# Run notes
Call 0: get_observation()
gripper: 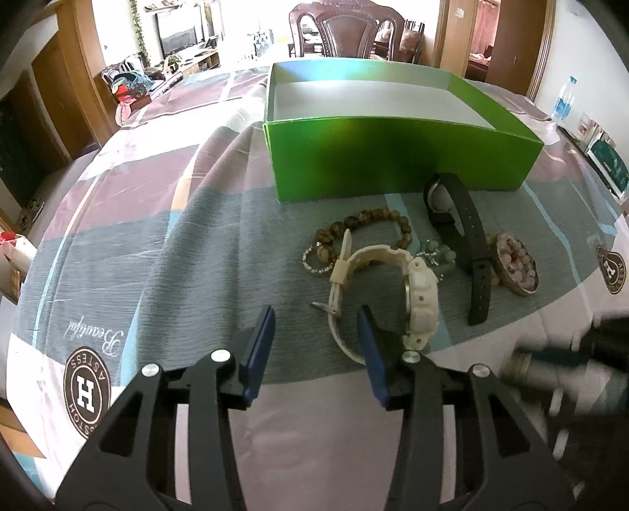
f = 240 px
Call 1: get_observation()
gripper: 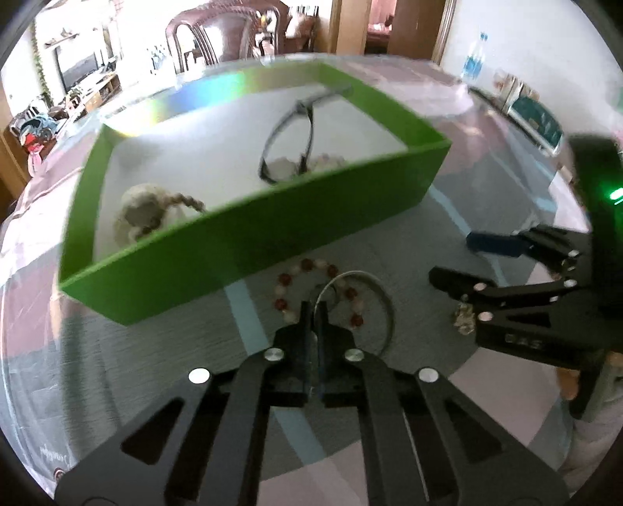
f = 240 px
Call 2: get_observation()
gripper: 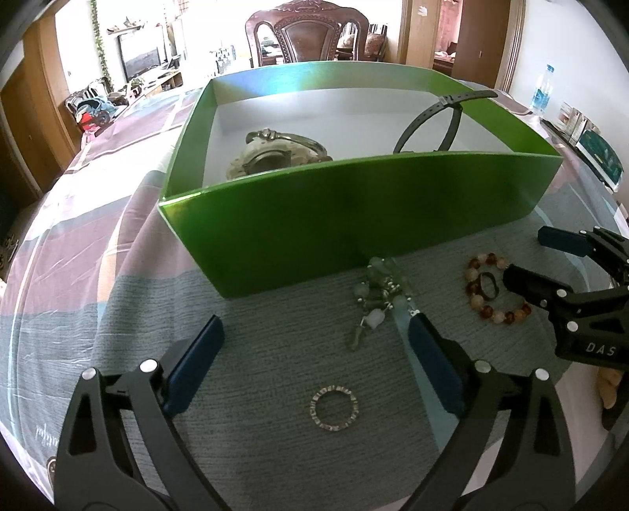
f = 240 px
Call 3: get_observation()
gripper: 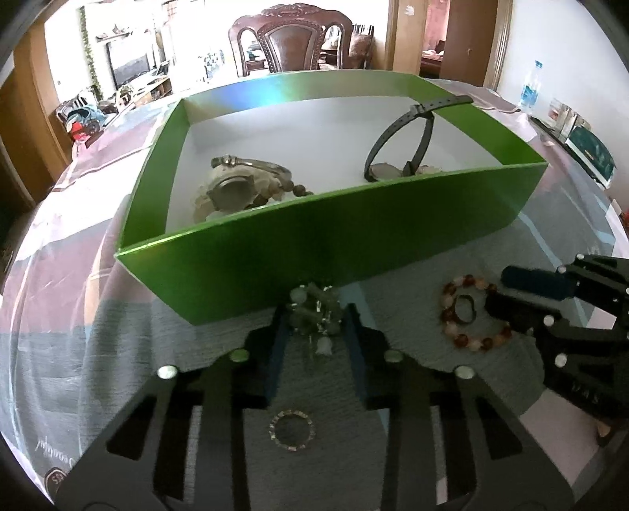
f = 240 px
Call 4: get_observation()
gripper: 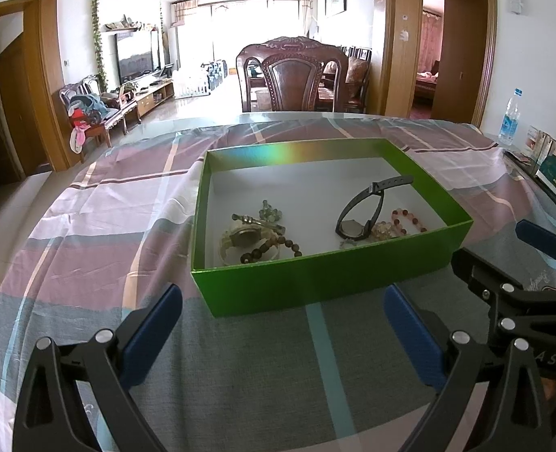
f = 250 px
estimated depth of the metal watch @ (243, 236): 25.8 cm
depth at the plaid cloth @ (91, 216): 33.1 cm
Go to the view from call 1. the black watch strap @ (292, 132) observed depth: 25.2 cm
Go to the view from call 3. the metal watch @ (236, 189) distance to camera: 15.3 cm
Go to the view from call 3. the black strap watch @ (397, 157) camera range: 22.2 cm
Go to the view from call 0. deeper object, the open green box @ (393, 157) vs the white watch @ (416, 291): The open green box
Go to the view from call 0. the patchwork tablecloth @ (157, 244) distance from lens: 17.3 cm
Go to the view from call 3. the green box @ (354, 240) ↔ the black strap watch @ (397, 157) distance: 16.2 cm
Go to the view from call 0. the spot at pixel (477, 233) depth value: 13.4 cm
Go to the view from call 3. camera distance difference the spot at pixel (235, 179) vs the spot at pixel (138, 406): 10.3 cm
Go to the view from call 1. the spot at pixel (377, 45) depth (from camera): 288.1 cm
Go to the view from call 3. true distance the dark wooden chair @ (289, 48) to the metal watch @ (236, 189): 83.5 cm
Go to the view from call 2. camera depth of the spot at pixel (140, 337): 10.6 cm
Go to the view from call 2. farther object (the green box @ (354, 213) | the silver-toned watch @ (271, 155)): The silver-toned watch
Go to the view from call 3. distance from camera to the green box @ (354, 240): 10.3 cm
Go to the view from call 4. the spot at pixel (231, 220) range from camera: 31.5 cm
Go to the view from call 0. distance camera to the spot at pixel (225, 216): 18.5 cm
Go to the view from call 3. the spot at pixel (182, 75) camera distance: 305.5 cm
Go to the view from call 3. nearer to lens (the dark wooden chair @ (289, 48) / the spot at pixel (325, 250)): The spot at pixel (325, 250)
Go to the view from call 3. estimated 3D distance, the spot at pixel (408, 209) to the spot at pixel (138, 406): 12.5 cm
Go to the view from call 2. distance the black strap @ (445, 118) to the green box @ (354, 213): 25.9 cm
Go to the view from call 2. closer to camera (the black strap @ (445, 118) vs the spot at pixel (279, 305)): The spot at pixel (279, 305)
